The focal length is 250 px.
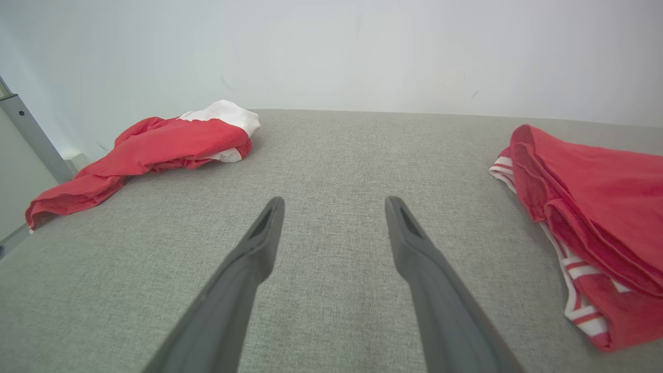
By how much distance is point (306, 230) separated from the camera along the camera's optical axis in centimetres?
22.2

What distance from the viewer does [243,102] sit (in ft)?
2.02

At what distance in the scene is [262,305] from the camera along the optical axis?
179 mm

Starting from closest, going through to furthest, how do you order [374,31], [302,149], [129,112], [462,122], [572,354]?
[572,354], [302,149], [462,122], [374,31], [129,112]

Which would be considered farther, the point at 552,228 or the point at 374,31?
the point at 374,31

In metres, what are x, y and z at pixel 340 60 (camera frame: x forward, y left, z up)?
(0.544, -0.019, 0.304)

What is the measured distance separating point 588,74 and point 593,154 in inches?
18.69

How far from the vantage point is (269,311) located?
0.18 m

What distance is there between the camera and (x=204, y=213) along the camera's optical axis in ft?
0.80

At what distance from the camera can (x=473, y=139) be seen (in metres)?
0.33

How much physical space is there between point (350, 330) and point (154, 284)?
0.16 m

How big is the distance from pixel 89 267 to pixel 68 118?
79.0 centimetres

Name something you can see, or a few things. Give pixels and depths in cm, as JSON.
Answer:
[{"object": "garment", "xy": [595, 217], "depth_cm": 17.1}]

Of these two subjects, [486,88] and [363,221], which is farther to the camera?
[486,88]

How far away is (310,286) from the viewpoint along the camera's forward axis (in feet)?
0.61

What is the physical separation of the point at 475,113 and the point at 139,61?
0.81 m

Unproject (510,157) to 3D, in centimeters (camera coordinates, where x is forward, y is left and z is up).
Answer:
(25.6, -18.6, 4.3)

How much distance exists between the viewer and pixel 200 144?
0.872ft
